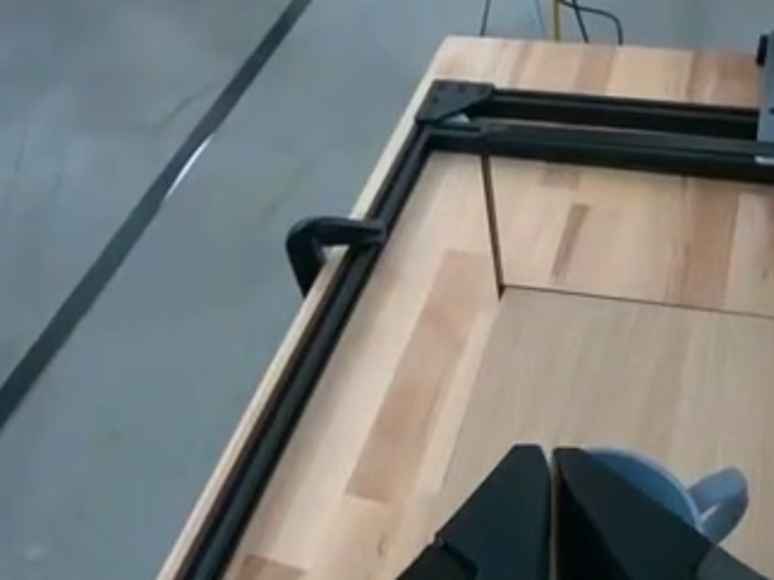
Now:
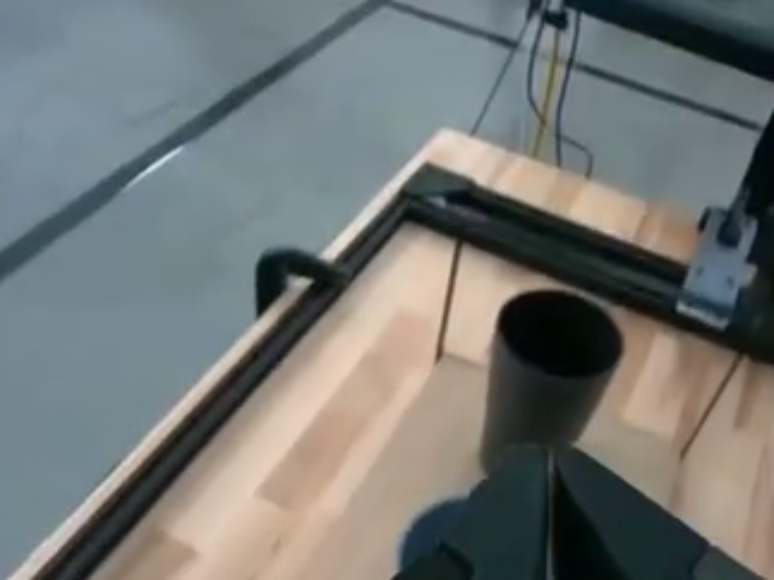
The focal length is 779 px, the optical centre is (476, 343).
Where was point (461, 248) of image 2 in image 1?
[494, 164]
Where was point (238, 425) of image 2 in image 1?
[310, 423]
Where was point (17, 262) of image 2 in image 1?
[89, 298]
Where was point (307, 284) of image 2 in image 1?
[343, 251]
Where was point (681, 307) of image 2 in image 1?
[761, 160]
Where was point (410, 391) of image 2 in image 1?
[481, 337]
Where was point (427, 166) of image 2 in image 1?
[438, 84]
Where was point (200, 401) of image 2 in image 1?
[263, 409]
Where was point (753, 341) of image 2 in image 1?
out of view
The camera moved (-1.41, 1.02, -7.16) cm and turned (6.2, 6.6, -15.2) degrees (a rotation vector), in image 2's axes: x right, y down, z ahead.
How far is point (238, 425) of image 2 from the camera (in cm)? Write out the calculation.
Match in image 1: (310, 423)
Lens distortion: small
With the camera's turn undone = (310, 423) rotated by (-6.2, -6.6, 15.2) degrees = (184, 452)
Disparity in x = 184 - 238 = -54 px
Pixels from centre = 184 - 476 = -292 px
Depth = (focal length · move right - pixels from centre · move ahead) / disparity = (779 · (-1.41) - (-292) · (-7.16)) / (-54) = (-1098.39 - 2090.72) / (-54) = -3189.11 / (-54) = 59.1 cm
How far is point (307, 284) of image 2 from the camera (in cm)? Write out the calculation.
Match in image 1: (343, 251)
Lens distortion: small
With the camera's turn undone = (343, 251) rotated by (-6.2, -6.6, 15.2) degrees = (269, 290)
Disparity in x = 269 - 307 = -38 px
Pixels from centre = 269 - 476 = -207 px
Depth = (focal length · move right - pixels from centre · move ahead) / disparity = (779 · (-1.41) - (-207) · (-7.16)) / (-38) = (-1098.39 - 1482.12) / (-38) = -2580.51 / (-38) = 67.9 cm
